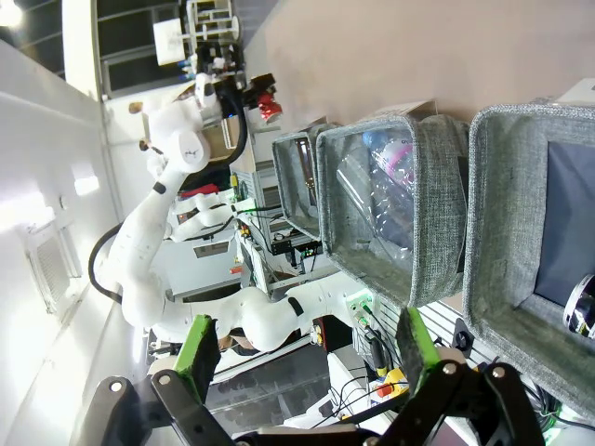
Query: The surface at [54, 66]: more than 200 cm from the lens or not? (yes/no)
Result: yes
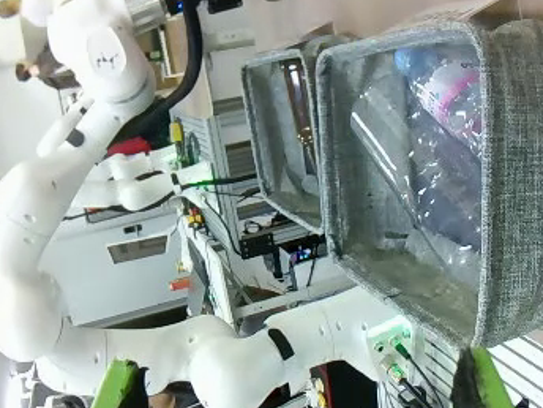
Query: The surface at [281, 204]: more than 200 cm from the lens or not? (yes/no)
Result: no
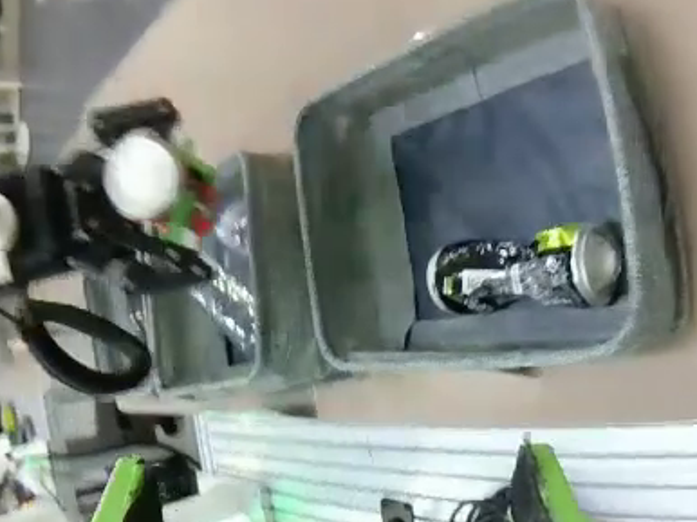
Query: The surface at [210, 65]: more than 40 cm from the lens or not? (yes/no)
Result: yes
